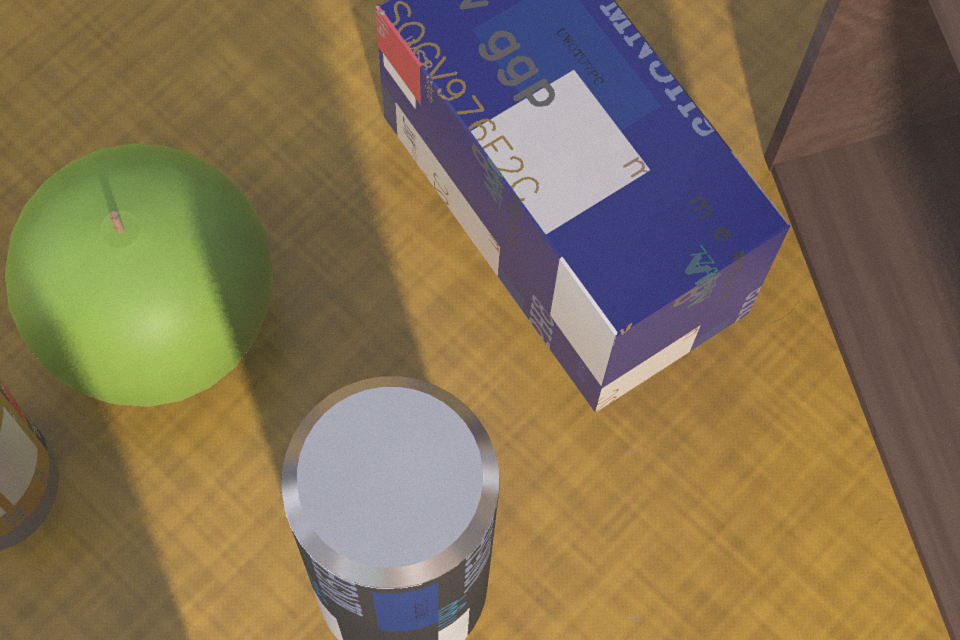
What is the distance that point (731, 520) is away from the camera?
56.2 centimetres

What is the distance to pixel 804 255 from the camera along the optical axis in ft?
1.939

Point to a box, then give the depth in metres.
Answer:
(579,177), 0.517 metres

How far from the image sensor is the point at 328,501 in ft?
1.392

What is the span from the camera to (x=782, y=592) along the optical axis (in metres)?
0.554

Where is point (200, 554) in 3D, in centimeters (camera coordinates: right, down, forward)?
(-8.8, 7.4, 55.5)

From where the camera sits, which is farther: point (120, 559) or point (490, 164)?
point (120, 559)

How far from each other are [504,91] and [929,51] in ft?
0.440

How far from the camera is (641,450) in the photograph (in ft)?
1.866

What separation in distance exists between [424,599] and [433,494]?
0.033m

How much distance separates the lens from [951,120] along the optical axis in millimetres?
604

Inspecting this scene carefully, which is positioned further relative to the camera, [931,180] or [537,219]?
[931,180]

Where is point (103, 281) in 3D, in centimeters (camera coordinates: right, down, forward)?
(-10.8, -1.1, 50.8)

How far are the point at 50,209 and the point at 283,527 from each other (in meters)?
0.123

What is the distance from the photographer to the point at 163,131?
60.3 cm

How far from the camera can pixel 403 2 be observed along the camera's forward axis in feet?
1.755

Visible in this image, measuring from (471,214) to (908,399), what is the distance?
15.3cm
